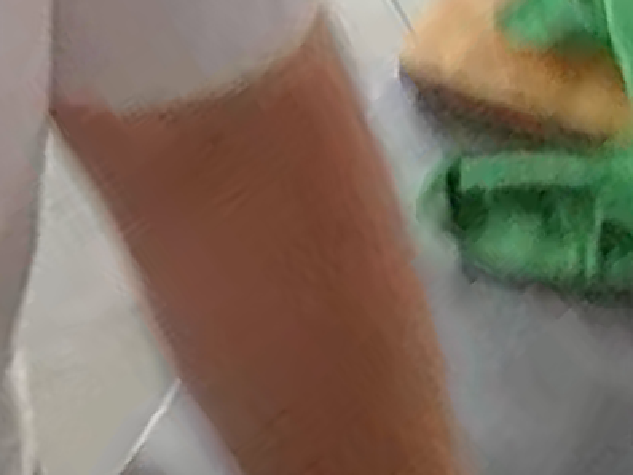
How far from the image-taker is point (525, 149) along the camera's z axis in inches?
25.59

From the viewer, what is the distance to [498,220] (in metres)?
0.647

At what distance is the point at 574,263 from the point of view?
620 mm

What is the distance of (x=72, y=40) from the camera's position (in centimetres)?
30.9

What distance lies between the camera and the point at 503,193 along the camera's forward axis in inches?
25.50

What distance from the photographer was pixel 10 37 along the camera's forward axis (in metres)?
0.288

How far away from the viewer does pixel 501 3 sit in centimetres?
72.8
